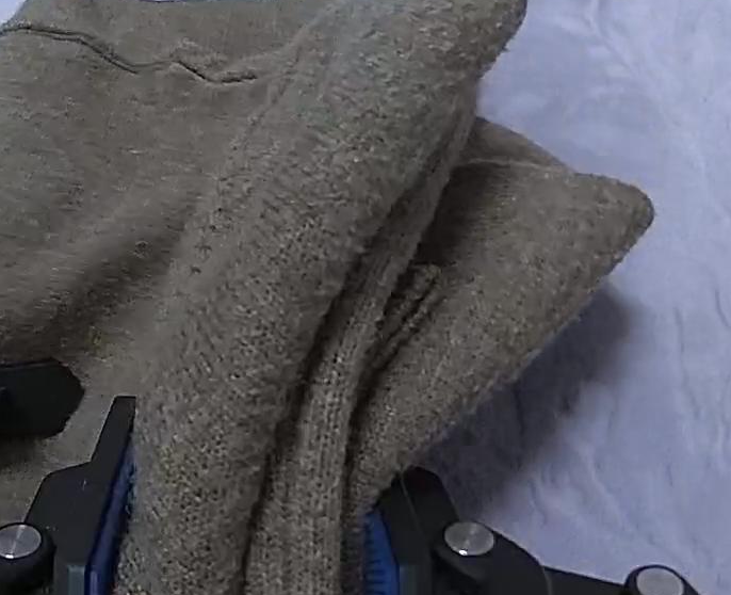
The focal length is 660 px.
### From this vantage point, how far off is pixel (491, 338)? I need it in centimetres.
about 11.1 cm

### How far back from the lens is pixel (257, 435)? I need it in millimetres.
about 91 mm

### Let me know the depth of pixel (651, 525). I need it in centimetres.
about 13.2 cm

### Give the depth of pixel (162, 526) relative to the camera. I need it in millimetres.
about 83 mm

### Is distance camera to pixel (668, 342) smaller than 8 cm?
no

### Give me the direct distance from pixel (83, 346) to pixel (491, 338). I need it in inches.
about 4.1 in

